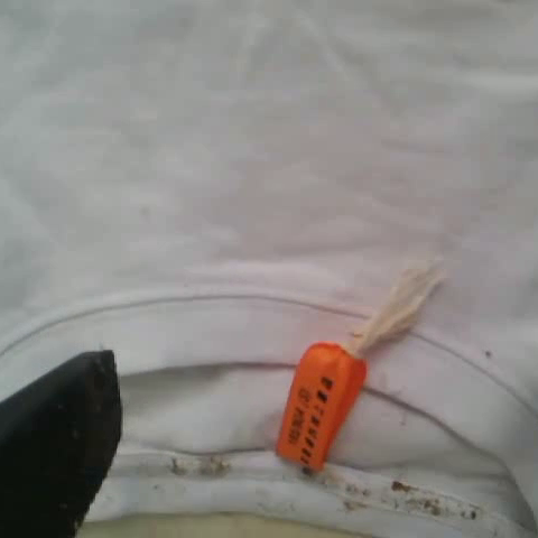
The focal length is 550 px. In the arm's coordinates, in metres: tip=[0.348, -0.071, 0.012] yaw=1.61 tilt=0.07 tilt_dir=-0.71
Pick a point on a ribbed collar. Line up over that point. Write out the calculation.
Ribbed collar: pixel (203, 319)
Going straight down, the gripper lands at: (344, 342)
Gap right in the picture ≈ -0.039 m
Gap up in the picture ≈ -0.001 m
Picture right, in the arm's axes = (cos(yaw), sin(yaw)) = (cos(1.61), sin(1.61)) = (-0.039, 0.999)
Picture up, in the arm's axes = (-sin(yaw), cos(yaw)) = (-0.999, -0.039)
Move = gap right × picture right + gap up × picture up = -0.039 × (-0.039, 0.999) + (-0.001) × (-0.999, -0.039) = (0.003, -0.039) m
Target = tip + move = (0.348, -0.071) + (0.003, -0.039) = (0.351, -0.110) m
Distance to move = √(0.003² + (-0.039)²) = 0.039 m
Lined up already (within 0.02 m)? 0.039 ≥ 0.02, so no
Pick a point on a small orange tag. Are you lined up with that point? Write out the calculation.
Small orange tag: pixel (319, 405)
Going straight down, the gripper lands at: (344, 342)
Gap right in the picture ≈ -0.007 m
Gap up in the picture ≈ -0.017 m
Picture right, in the arm's axes = (cos(yaw), sin(yaw)) = (cos(1.61), sin(1.61)) = (-0.039, 0.999)
Picture up, in the arm's axes = (-sin(yaw), cos(yaw)) = (-0.999, -0.039)
Move = gap right × picture right + gap up × picture up = -0.007 × (-0.039, 0.999) + (-0.017) × (-0.999, -0.039) = (0.017, -0.006) m
Target = tip + move = (0.348, -0.071) + (0.017, -0.006) = (0.365, -0.077) m
Distance to move = √(0.017² + (-0.006)²) = 0.018 m
Lined up (within 0.02 m)? 0.018 < 0.02, so yes
